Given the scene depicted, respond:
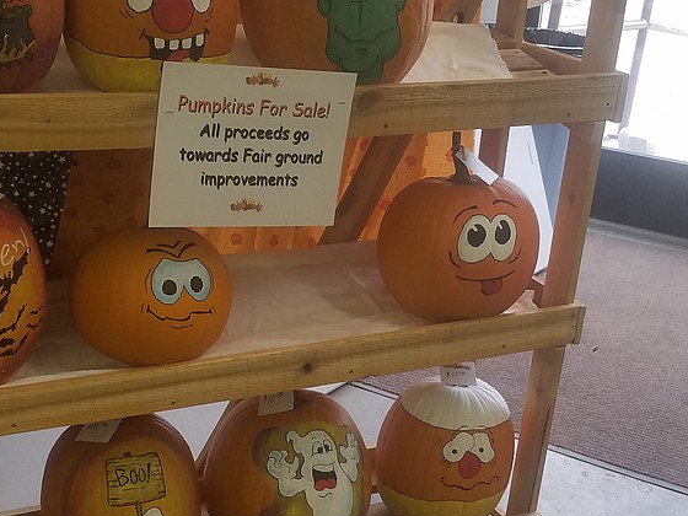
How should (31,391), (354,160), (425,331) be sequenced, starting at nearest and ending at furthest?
(31,391) < (425,331) < (354,160)

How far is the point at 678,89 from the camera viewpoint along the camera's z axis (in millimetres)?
4108

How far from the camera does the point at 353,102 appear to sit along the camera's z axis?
149 cm

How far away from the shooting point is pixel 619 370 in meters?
2.94

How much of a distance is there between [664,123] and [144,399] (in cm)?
309

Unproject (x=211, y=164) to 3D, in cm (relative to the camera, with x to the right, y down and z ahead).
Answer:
(-18, -12, 145)

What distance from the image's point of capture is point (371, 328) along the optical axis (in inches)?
66.7

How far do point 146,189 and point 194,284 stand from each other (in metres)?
0.32

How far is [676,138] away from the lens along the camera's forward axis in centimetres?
409

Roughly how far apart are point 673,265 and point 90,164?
2.54 metres

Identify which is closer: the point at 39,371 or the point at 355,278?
the point at 39,371

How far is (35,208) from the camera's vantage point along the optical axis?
168 centimetres

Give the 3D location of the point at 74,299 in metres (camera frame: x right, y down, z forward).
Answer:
(-0.38, 0.06, 1.51)

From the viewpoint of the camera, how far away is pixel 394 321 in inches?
68.3

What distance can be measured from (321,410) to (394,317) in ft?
0.64

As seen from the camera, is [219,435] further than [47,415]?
Yes

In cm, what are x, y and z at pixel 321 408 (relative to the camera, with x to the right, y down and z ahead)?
(-4, 24, 178)

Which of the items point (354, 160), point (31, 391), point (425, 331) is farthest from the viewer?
point (354, 160)

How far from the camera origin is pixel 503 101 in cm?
162

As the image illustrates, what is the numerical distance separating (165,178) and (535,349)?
74cm

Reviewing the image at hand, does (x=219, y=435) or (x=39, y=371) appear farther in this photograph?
(x=219, y=435)

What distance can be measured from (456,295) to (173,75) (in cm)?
59

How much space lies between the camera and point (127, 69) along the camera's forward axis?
53.8 inches
